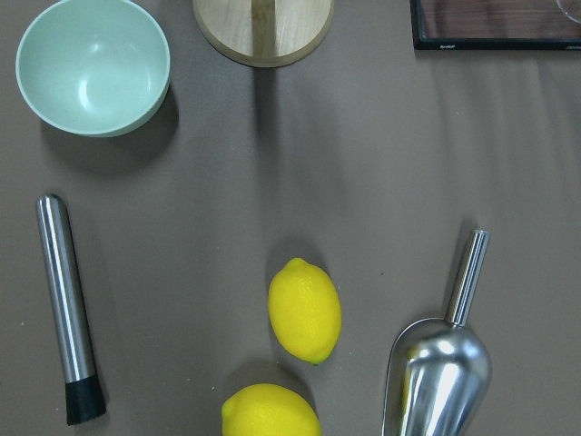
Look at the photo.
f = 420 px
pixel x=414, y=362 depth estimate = 393 mm.
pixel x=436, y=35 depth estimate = 451 mm.
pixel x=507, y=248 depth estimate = 432 mm.
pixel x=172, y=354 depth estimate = 396 mm.
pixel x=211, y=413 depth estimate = 391 mm.
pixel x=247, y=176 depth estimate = 425 mm.
